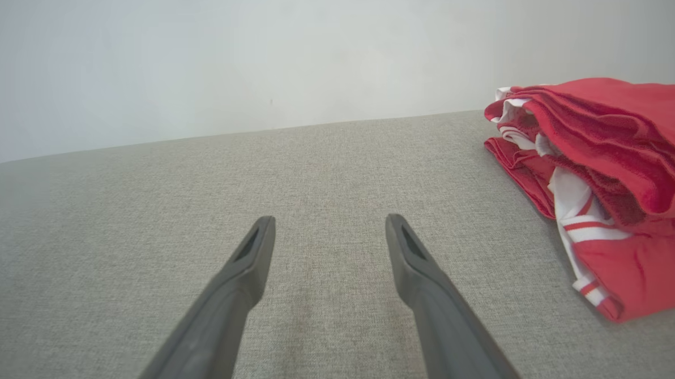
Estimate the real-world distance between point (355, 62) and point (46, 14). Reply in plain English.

The straight-line distance between point (355, 62) and point (46, 14) is 55.8 centimeters.

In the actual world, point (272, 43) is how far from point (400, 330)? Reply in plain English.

The distance from point (272, 43) to point (400, 330) is 52.1 centimeters.

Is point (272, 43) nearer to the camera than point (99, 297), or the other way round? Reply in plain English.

Of the two, point (99, 297) and point (272, 43), the one nearest the camera is point (99, 297).

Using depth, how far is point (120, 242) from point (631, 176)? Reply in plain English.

Straight-line distance, point (120, 242) to point (631, 176): 33.2 centimeters.

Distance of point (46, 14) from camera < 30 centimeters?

Nope

